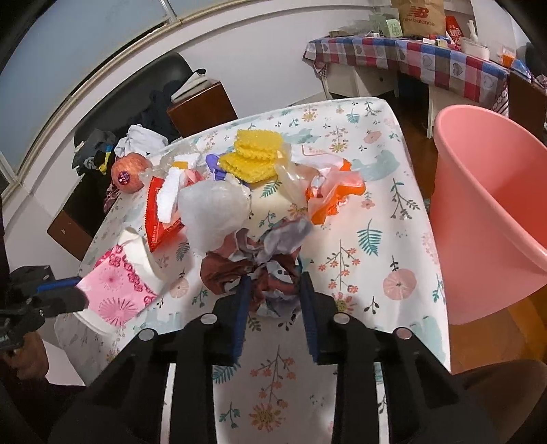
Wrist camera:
i need the depth for the orange-and-white crinkled bag
Tell me briefly. (Use 'N/A' if it's out of view.)
Roughly 5 in from the viewpoint.
Locate a crumpled brown-and-grey paper wad with one point. (Use 'N/A' if it's out of view.)
(259, 270)
What's the extra depth of the surface at (420, 169) beyond the surface at (175, 347)? Tell me briefly.
About 27 in.
Locate the floral-print tabletop and estimate the distance from the camera (inches). (Use 'N/A' if it's out of view.)
(382, 219), 6 in
how far away is the surface at (346, 215) from the camera in this shot
Tell me briefly.
Roughly 6 in from the viewpoint.
